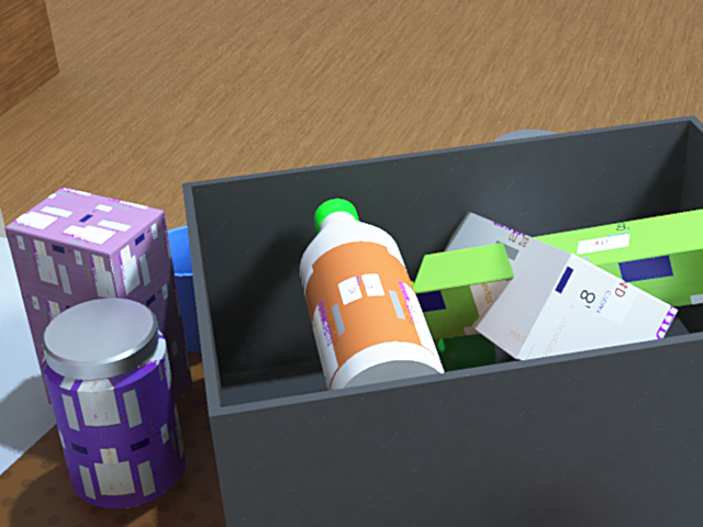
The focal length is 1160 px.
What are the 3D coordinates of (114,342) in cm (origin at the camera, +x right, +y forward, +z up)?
(-15.0, 73.3, -5.0)

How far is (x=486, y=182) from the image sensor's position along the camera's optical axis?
85.1cm

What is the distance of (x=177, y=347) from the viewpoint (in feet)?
2.826

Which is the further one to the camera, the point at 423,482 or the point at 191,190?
the point at 191,190

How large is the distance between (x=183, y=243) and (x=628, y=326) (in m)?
0.401

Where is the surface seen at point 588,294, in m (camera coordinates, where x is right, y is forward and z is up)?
(0.137, 0.673, -0.018)

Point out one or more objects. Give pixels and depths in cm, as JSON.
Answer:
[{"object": "bottle", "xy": [363, 303], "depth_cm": 68.3}, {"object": "jar", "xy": [113, 402], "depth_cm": 73.1}, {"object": "box", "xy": [626, 251], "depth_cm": 71.0}]

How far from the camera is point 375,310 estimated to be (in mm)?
676

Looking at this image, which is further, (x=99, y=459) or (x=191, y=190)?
(x=191, y=190)

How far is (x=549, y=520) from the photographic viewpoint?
683 mm

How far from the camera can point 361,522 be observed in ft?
2.152

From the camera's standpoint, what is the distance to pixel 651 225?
2.387 feet

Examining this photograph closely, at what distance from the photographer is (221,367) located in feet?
2.940

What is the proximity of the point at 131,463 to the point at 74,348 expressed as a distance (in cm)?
8.9

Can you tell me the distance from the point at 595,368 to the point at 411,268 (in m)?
0.272

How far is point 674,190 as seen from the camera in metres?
0.885

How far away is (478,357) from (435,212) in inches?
4.45

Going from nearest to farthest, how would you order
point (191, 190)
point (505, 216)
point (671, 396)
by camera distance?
point (671, 396), point (191, 190), point (505, 216)
